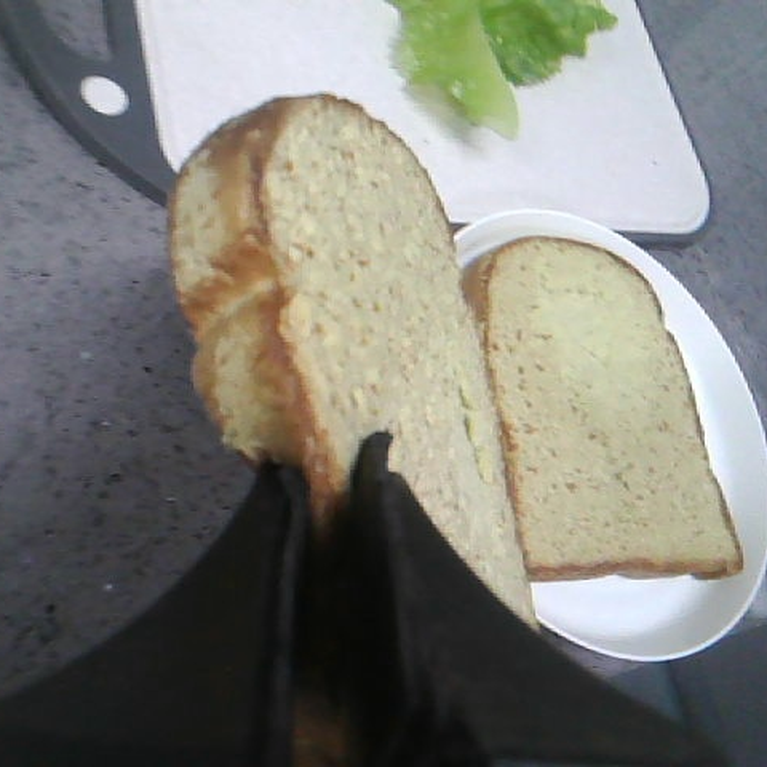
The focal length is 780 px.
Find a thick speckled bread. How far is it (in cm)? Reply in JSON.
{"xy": [615, 491], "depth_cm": 30.3}
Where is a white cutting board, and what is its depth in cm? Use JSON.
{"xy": [601, 152], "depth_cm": 40.5}
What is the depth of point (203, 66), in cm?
31.3
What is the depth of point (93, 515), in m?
0.238
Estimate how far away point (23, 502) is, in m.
0.231
